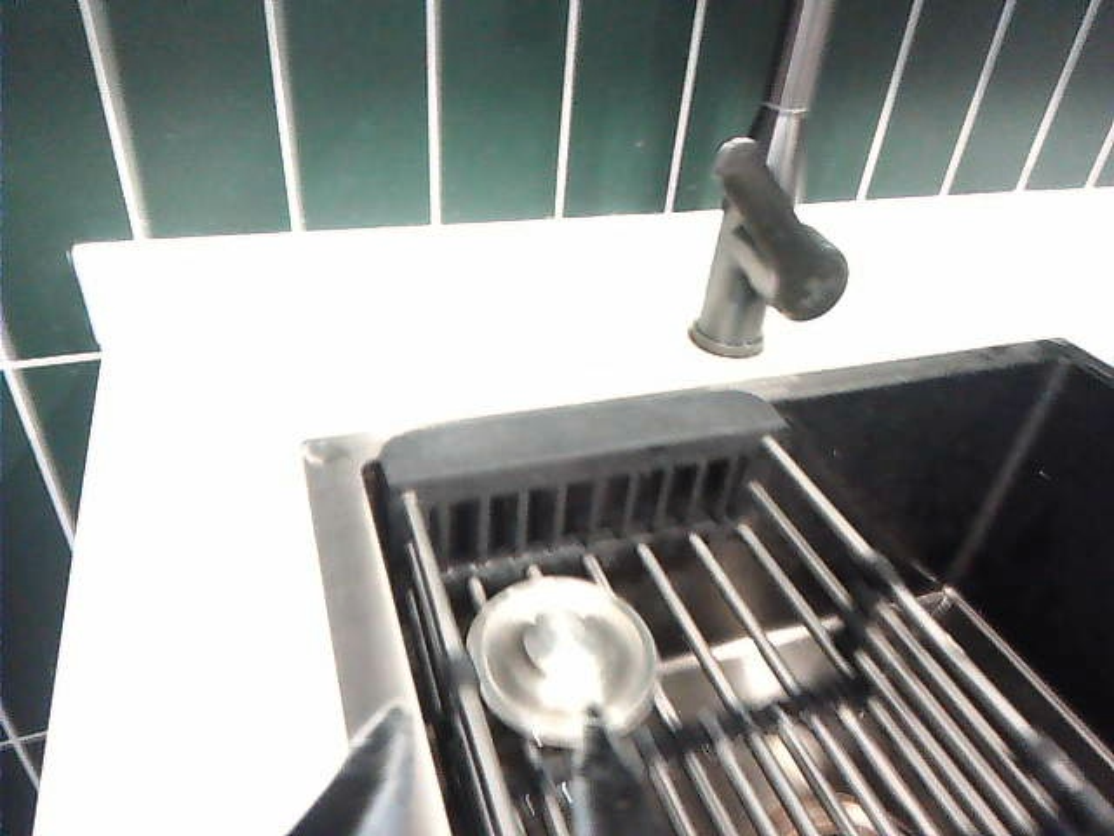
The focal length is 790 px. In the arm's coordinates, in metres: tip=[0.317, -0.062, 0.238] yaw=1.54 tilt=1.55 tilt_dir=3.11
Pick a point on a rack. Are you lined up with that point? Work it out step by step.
Rack: at (751, 645)
Going straight down, the gripper lands: below the image
Gap right in the image ≈ 0.104 m
Gap up in the image ≈ 0.226 m
Image right, in the arm's axes = (cos(yaw), sin(yaw)) = (cos(1.54), sin(1.54)) = (0.031, 1.000)
Image up, in the arm's axes = (-sin(yaw), cos(yaw)) = (-1.000, 0.031)
Move = gap right × image right + gap up × image up = 0.104 × (0.031, 1.000) + 0.226 × (-1.000, 0.031) = (-0.223, 0.111) m
Target = tip + move = (0.317, -0.062) + (-0.223, 0.111) = (0.094, 0.049) m
Length of the move = √((-0.223)² + 0.111²) = 0.249 m
Lined up (within 0.02 m)? 0.249 ≥ 0.02, so no
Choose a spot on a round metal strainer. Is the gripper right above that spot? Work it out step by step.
Round metal strainer: at (563, 659)
Going straight down, the gripper lands: below the image
Gap right in the image ≈ 0.009 m
Gap up in the image ≈ 0.186 m
Image right, in the arm's axes = (cos(yaw), sin(yaw)) = (cos(1.54), sin(1.54)) = (0.031, 1.000)
Image up, in the arm's axes = (-sin(yaw), cos(yaw)) = (-1.000, 0.031)
Move = gap right × image right + gap up × image up = 0.009 × (0.031, 1.000) + 0.186 × (-1.000, 0.031) = (-0.186, 0.015) m
Target = tip + move = (0.317, -0.062) + (-0.186, 0.015) = (0.131, -0.047) m
Length of the move = √((-0.186)² + 0.015²) = 0.187 m
Lined up (within 0.02 m)? 0.187 ≥ 0.02, so no
